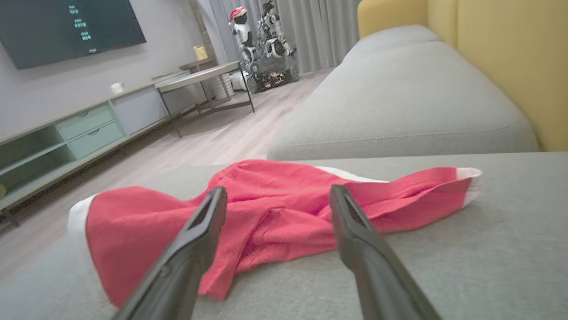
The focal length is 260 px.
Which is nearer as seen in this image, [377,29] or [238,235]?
[238,235]

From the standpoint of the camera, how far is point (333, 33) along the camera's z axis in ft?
11.365

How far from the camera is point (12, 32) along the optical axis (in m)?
1.666

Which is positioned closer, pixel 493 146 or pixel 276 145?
pixel 493 146

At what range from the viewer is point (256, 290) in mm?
220

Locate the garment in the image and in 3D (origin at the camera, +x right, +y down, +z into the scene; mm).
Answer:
(275, 210), at (-8, 50, 251)

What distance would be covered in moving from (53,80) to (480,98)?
2641 mm

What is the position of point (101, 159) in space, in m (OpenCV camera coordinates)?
(-1.703, -0.008, 2.332)

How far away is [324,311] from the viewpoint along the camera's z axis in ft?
0.616

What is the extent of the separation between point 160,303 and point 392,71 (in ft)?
3.154

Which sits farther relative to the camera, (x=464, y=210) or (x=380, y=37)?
(x=380, y=37)

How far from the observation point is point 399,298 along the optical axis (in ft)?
0.197

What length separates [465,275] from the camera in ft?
0.602

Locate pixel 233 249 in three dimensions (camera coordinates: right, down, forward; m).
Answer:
(-0.047, 0.083, 0.234)

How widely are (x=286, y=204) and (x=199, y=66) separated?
3132 millimetres

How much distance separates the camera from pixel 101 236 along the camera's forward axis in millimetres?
210

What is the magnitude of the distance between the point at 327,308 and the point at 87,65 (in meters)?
2.779

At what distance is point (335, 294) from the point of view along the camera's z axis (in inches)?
7.79
